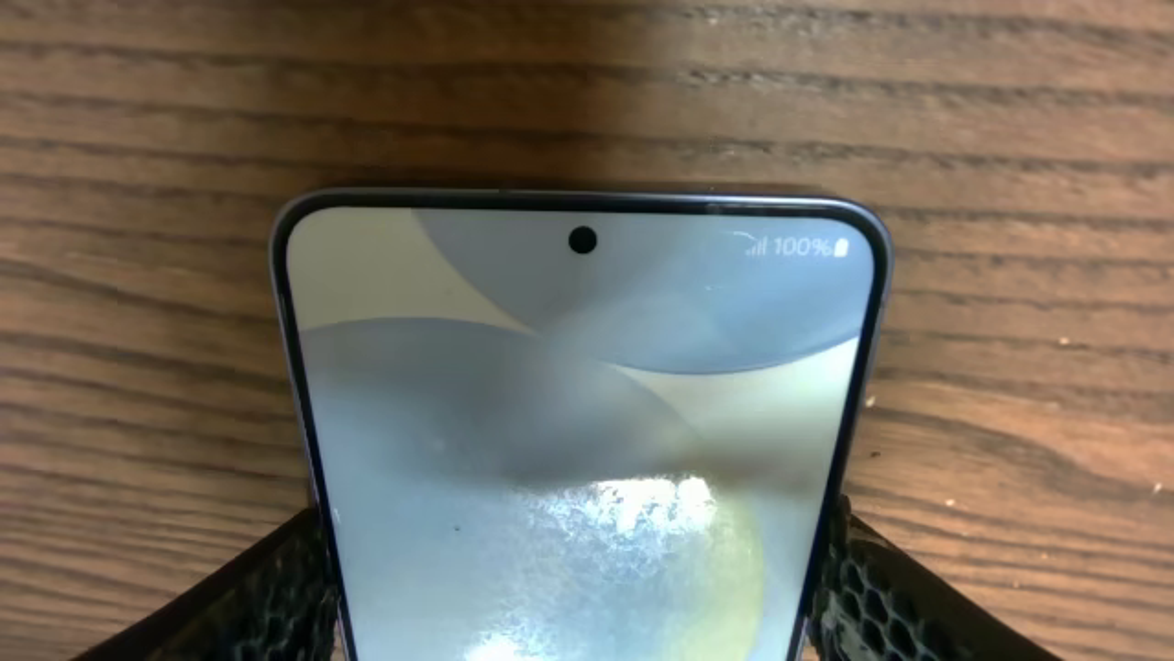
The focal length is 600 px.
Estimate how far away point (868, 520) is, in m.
0.099
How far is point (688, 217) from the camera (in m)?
0.071
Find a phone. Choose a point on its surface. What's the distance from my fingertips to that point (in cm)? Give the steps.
Where the fingertips would meet: at (582, 543), depth ~ 9.5 cm
Phone: at (578, 368), depth ~ 7.7 cm
Ahead = object depth - fingertip depth = 7.7 - 9.5 = -1.8 cm
Right of the fingertips ~ 0.0 cm
Down from the fingertips ~ -2.9 cm
Total distance = sqrt(ahead**2 + right**2 + down**2) = sqrt((-1.8)**2 + 0.0**2 + (-2.9)**2) = 3.4 cm
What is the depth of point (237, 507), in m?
0.094
